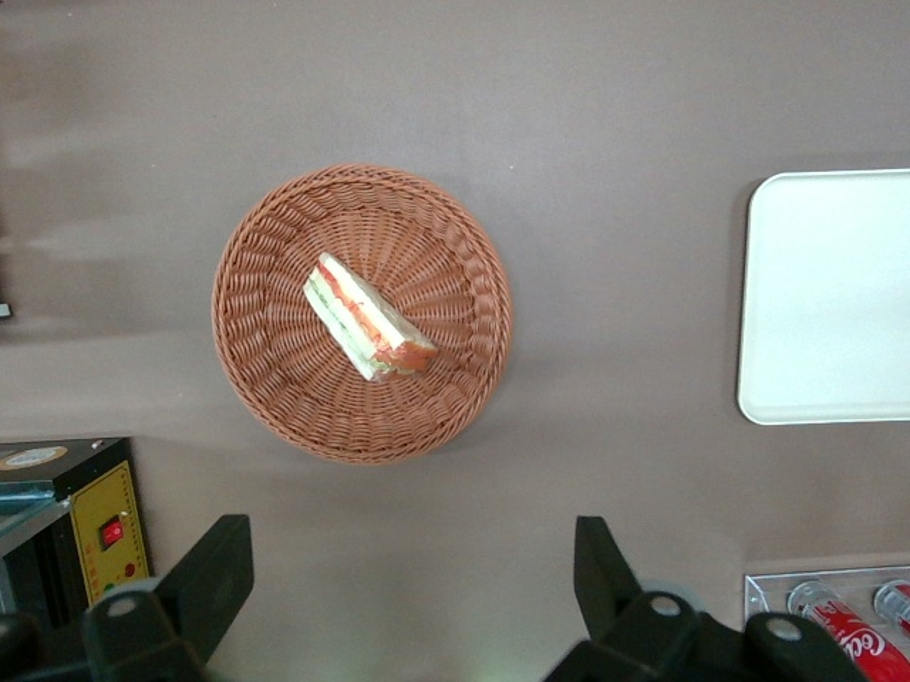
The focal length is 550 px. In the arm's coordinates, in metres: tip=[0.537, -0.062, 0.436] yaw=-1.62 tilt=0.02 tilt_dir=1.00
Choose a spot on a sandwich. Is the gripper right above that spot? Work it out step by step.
Sandwich: pixel (374, 334)
Going straight down, the gripper lands at: (452, 336)
Offset right in the picture ≈ -0.065 m
Offset up in the picture ≈ 0.016 m
Picture right, in the arm's axes = (cos(yaw), sin(yaw)) = (cos(-1.62), sin(-1.62)) = (-0.049, -0.999)
Picture up, in the arm's axes = (-sin(yaw), cos(yaw)) = (0.999, -0.049)
Move = offset right × picture right + offset up × picture up = -0.065 × (-0.049, -0.999) + 0.016 × (0.999, -0.049) = (0.019, 0.064) m
Target = tip + move = (0.537, -0.062) + (0.019, 0.064) = (0.556, 0.002) m
Length of the move = √(0.019² + 0.064²) = 0.067 m
Lined up (within 0.02 m)? 0.067 ≥ 0.02, so no
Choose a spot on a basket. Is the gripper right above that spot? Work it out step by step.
Basket: pixel (387, 220)
Going straight down, the gripper lands at: (452, 336)
Offset right in the picture ≈ -0.065 m
Offset up in the picture ≈ 0.119 m
Picture right, in the arm's axes = (cos(yaw), sin(yaw)) = (cos(-1.62), sin(-1.62)) = (-0.049, -0.999)
Picture up, in the arm's axes = (-sin(yaw), cos(yaw)) = (0.999, -0.049)
Move = offset right × picture right + offset up × picture up = -0.065 × (-0.049, -0.999) + 0.119 × (0.999, -0.049) = (0.122, 0.059) m
Target = tip + move = (0.537, -0.062) + (0.122, 0.059) = (0.659, -0.003) m
Length of the move = √(0.122² + 0.059²) = 0.136 m
Lined up (within 0.02 m)? 0.136 ≥ 0.02, so no
